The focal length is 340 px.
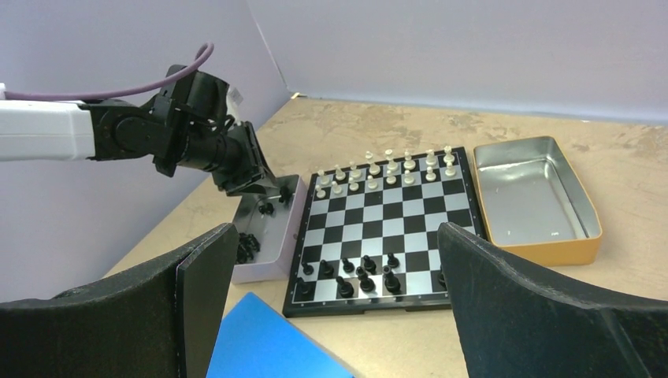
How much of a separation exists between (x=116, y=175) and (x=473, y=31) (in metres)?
0.728

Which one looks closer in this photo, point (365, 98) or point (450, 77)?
point (450, 77)

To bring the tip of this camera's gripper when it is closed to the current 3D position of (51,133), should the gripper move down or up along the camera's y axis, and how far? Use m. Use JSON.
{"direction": "up", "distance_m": 0.072}

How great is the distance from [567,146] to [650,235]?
18.1 centimetres

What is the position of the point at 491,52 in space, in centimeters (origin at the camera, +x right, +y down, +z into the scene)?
(26.4, -25.0, 59.6)

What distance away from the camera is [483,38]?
0.587 m

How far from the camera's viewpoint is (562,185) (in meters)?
0.481

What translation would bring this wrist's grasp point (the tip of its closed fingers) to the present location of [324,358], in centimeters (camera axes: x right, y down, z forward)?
(-1.7, 18.0, 25.5)

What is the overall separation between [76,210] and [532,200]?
0.790 metres

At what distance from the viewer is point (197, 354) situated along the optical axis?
0.108m

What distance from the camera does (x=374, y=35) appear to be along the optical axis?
2.305 ft

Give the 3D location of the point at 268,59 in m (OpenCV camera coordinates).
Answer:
(-0.194, -0.364, 0.917)

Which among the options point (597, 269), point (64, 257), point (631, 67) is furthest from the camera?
point (64, 257)

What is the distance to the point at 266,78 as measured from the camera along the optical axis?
36.34 inches

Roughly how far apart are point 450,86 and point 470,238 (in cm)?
64.2

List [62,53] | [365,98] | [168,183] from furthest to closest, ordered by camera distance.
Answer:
[365,98]
[168,183]
[62,53]

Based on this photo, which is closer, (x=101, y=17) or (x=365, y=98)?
(x=101, y=17)

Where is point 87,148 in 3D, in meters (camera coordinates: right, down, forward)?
(-0.252, -0.046, 0.336)

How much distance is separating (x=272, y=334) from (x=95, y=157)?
29.8cm

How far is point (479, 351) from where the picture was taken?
10.7 cm

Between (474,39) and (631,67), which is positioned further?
(474,39)

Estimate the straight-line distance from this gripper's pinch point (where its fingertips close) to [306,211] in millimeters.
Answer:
448

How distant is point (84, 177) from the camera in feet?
2.100

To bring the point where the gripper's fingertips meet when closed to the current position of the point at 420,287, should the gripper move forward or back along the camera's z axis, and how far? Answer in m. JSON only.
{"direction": "forward", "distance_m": 0.280}

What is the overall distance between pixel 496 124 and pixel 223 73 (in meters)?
0.622

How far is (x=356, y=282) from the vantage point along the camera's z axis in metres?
0.465

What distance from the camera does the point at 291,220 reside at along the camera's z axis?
0.555m
